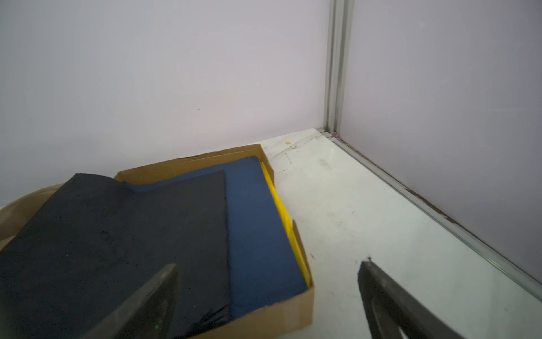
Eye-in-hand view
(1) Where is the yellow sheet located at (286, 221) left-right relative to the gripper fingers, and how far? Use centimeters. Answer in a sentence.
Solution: The side offset from the fingertips to the yellow sheet located at (286, 221) works out to 2.1 cm to the right.
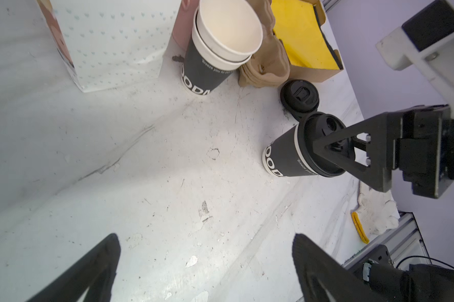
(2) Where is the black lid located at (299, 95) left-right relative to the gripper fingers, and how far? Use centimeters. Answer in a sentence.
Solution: The side offset from the fingertips to the black lid located at (299, 95) works out to 21.2 cm to the right.
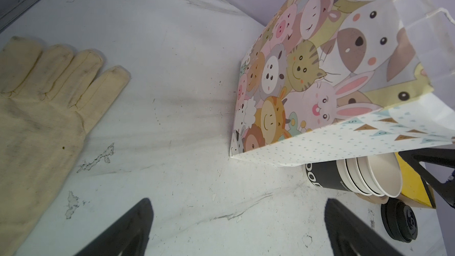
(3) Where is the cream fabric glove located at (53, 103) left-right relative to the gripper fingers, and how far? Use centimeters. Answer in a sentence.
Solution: The side offset from the fingertips to the cream fabric glove located at (53, 103) works out to 24.2 cm to the left.
